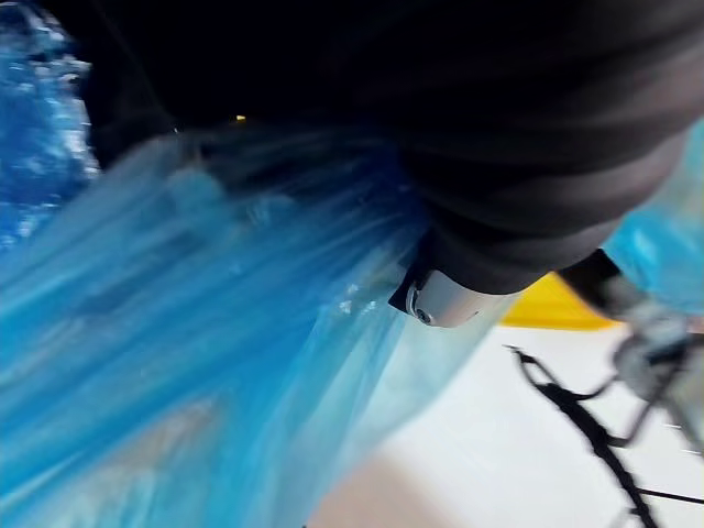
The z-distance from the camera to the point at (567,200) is 0.061 meters.
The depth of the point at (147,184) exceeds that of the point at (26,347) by 0.023 meters.
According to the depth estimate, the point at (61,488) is 0.117 meters from the camera.
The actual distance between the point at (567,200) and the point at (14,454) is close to 0.174 meters.
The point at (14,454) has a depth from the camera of 0.107 meters.
